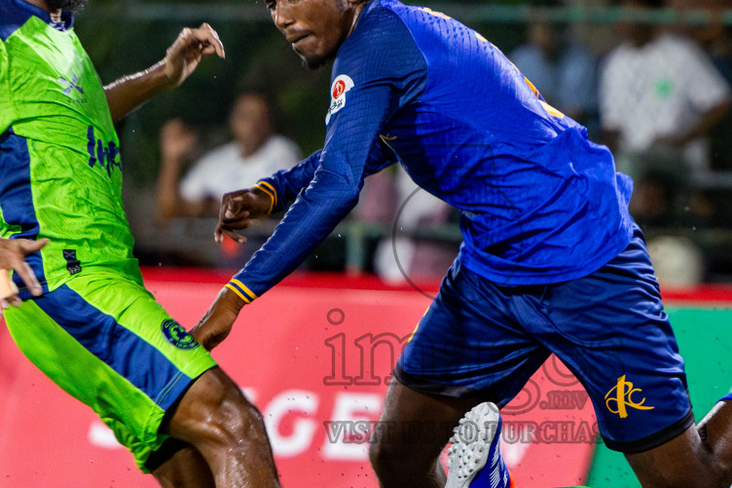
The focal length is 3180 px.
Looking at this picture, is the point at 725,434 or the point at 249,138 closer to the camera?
the point at 725,434

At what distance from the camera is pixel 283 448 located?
50.9 ft

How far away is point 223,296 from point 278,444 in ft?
24.0

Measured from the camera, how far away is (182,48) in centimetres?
988

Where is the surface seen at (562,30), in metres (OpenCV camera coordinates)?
(1.16, -1.26, 18.73)

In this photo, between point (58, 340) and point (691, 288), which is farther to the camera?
point (691, 288)

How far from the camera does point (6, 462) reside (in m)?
15.8

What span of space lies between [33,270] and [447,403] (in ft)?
4.60

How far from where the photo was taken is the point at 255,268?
819cm

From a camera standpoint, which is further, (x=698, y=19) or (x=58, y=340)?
(x=698, y=19)

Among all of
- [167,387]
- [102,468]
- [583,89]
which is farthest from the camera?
[583,89]

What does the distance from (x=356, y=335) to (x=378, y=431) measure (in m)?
6.52

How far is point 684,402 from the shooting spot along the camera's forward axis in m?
8.87

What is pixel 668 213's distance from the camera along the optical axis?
17832mm

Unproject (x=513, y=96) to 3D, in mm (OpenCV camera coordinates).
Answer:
(417, -416, 8999)

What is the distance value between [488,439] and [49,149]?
1.69 metres

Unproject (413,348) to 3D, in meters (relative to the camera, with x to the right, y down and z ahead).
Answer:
(0.14, 0.30, 9.27)

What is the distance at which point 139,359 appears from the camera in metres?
8.27

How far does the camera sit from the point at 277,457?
51.4 feet

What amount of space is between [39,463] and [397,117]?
287 inches

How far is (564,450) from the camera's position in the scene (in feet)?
49.7

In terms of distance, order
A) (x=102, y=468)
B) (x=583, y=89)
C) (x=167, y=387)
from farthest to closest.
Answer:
(x=583, y=89)
(x=102, y=468)
(x=167, y=387)

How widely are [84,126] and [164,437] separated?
0.93 m
